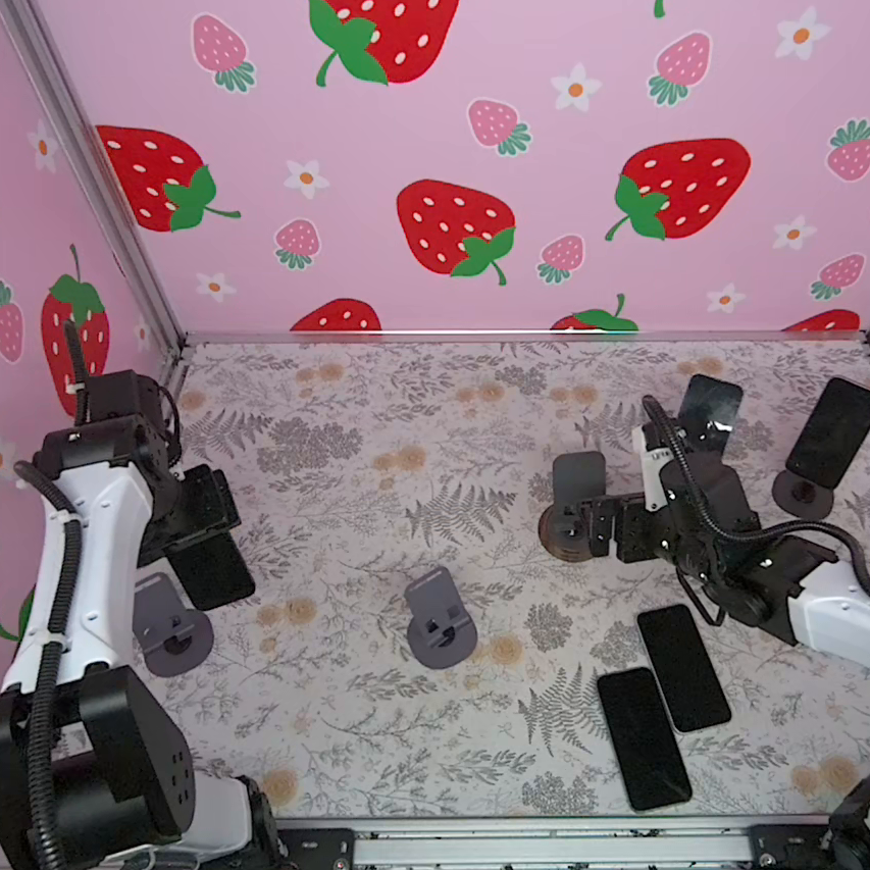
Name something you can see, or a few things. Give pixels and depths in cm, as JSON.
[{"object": "grey stand", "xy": [442, 634], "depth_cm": 85.9}]
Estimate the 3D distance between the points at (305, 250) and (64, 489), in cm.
68.1
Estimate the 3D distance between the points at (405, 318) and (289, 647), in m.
0.57
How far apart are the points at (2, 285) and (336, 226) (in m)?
0.44
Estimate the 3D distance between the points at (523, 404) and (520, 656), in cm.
39.7
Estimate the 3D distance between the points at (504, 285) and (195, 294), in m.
0.50
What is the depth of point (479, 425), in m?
1.12
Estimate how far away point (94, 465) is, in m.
0.55
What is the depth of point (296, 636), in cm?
91.5
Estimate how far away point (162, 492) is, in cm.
65.2
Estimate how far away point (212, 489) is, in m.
0.74
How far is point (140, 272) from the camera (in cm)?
113.1
